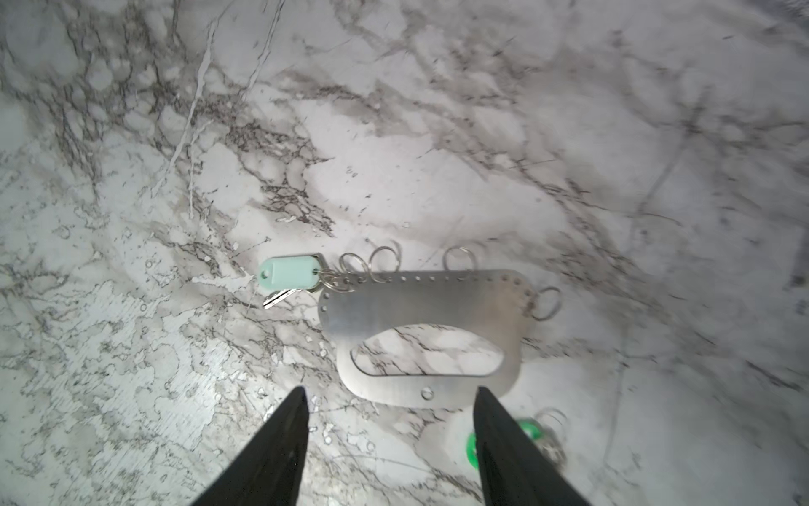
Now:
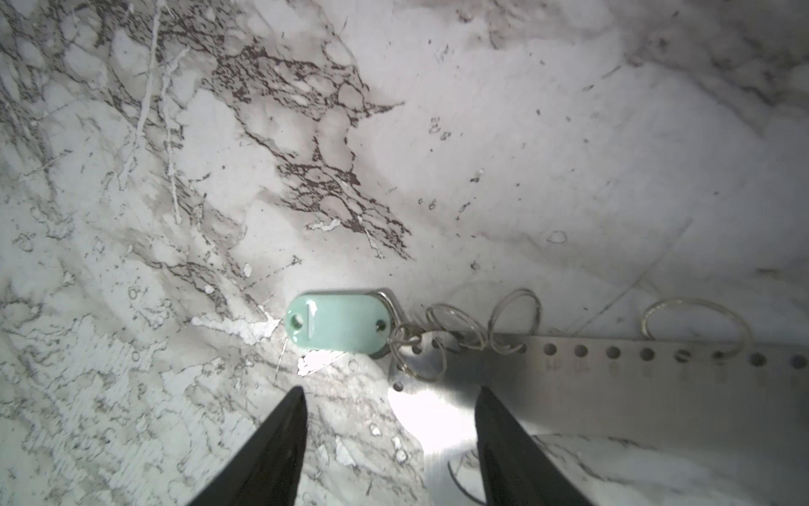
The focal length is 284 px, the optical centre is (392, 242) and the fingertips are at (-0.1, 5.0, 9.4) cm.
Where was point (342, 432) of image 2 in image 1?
[287, 343]
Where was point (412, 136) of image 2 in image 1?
[338, 174]
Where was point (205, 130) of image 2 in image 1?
[217, 164]
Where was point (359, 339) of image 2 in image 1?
[302, 281]
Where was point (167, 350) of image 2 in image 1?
[170, 301]
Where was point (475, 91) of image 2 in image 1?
[369, 155]
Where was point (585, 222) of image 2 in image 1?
[419, 217]
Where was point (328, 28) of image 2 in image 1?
[296, 119]
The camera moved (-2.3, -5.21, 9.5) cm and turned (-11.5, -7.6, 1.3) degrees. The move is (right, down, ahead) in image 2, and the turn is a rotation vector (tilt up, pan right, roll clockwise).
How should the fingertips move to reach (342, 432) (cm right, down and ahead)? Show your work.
In image 1: (287, 343)
Lens distortion: small
Corrected for the turn = (287, 343) rotated by (11.5, 7.6, -1.3) degrees = (334, 281)
Parallax in y = 281 - 432 = -151 px
Pixels from centre = 281 - 242 = 39 px
Depth = (focal length * move down - pixels from centre * move ahead) / parallax = (284 * (-5.21) - 39 * 9.5) / (-151) = (-1479.64 - 370.5) / (-151) = -1850.14 / (-151) = 12.3 cm
Right of the camera ≈ -2.2 cm
Down from the camera ≈ 7.7 cm
From the fingertips = (right, down, depth) - fingertips = (-2.2, 7.7, 12.3) - (-0.1, 5.0, 9.4) = (-2.1, 2.7, 2.9) cm
Between the fingers? no
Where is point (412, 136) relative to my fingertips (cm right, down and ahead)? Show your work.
In image 1: (338, 174)
Lens distortion: small
Corrected for the turn = (338, 174) rotated by (11.5, 7.6, -1.3) degrees = (372, 112)
Parallax in x = 372 - 412 = -40 px
Pixels from centre = 372 - 392 = -20 px
Depth = (focal length * move right - pixels from centre * move ahead) / parallax = (284 * (-2.3) - (-20) * 9.5) / (-40) = (-653.2 - (-190)) / (-40) = -463.2 / (-40) = 11.6 cm
Right of the camera ≈ 0.8 cm
Down from the camera ≈ -4.0 cm
From the fingertips = (right, down, depth) - fingertips = (0.8, -4.0, 11.6) - (-0.1, 5.0, 9.4) = (0.9, -9.0, 2.2) cm
Between the fingers? no
